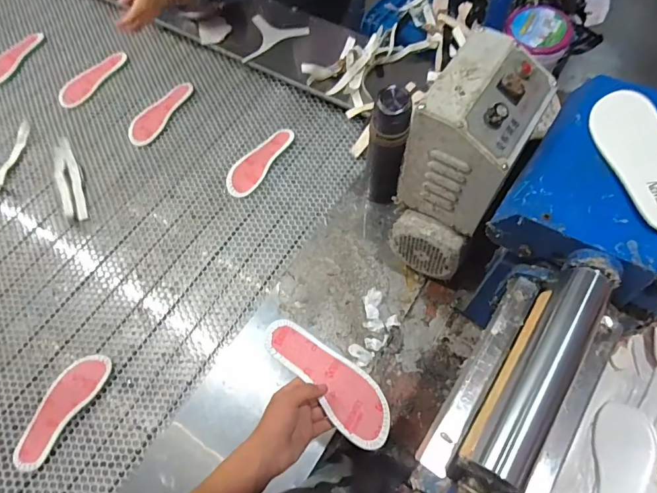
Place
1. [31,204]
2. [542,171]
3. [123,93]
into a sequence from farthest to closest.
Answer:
[123,93], [31,204], [542,171]

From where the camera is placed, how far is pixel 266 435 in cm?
48.5

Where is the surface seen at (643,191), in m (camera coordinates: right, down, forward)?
(0.358, -0.061, 0.477)

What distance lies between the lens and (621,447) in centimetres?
63.9

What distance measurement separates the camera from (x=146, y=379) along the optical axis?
78.1 centimetres

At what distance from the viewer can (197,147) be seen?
104.1 centimetres

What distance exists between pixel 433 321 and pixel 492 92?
15.87 inches

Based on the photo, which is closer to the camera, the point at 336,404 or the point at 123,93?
the point at 336,404

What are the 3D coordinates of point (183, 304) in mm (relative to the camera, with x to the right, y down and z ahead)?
(-299, 122, 850)

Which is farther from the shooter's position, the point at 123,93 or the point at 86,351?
the point at 123,93

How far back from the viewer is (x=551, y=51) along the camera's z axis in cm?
85.5

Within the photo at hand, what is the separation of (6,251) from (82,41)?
666mm

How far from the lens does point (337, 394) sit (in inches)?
22.21

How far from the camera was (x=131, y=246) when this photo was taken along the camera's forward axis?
90.4 cm

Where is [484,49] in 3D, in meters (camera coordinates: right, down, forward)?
(0.213, -0.267, 0.586)

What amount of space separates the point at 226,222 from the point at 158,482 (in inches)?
20.72

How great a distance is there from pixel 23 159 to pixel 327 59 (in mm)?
842

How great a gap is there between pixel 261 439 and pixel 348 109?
808mm

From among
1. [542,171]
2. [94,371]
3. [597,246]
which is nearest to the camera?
[597,246]

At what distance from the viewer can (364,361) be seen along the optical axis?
74.0 cm

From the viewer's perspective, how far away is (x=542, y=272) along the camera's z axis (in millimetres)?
523

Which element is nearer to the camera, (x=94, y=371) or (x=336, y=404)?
(x=336, y=404)

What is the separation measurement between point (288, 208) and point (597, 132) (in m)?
0.61
